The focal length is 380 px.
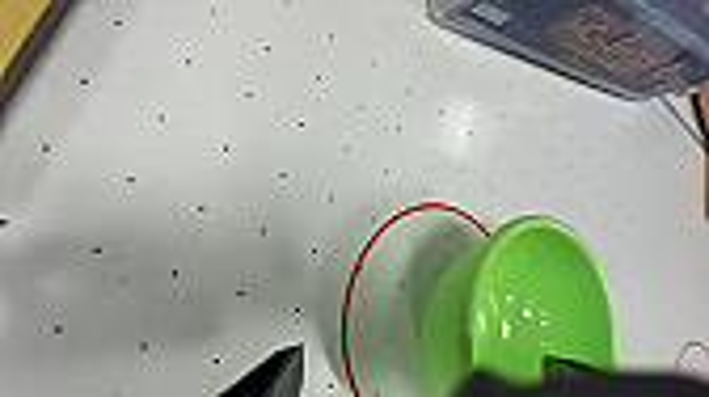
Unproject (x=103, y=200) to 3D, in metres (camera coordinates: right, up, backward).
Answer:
(-0.086, -0.001, -0.132)

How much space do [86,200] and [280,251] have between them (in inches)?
2.80

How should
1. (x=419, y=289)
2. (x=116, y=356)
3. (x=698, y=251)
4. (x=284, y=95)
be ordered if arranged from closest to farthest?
(x=116, y=356) → (x=284, y=95) → (x=419, y=289) → (x=698, y=251)

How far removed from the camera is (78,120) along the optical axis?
13.1 cm

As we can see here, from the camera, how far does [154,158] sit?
14.2 cm

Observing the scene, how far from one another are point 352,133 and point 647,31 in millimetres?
223

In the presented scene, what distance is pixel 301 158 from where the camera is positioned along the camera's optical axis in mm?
173

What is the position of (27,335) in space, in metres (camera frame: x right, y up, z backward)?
(-0.100, -0.042, -0.117)

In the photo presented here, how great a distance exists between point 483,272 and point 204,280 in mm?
107

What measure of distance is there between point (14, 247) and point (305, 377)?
0.112 meters

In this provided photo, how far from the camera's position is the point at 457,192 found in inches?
8.75

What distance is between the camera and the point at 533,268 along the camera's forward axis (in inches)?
7.90

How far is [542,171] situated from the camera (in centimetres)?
26.8

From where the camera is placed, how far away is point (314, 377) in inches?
6.42

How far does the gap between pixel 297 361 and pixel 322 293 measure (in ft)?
0.183

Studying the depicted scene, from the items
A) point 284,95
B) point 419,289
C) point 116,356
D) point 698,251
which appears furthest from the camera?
point 698,251

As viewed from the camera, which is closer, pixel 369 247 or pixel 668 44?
pixel 369 247

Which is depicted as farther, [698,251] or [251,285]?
[698,251]

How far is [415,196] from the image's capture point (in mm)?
205

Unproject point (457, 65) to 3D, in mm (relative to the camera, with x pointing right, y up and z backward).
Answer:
(64, 83, -237)

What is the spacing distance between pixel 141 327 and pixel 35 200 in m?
0.053

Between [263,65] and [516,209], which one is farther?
[516,209]

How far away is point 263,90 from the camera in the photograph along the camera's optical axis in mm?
168
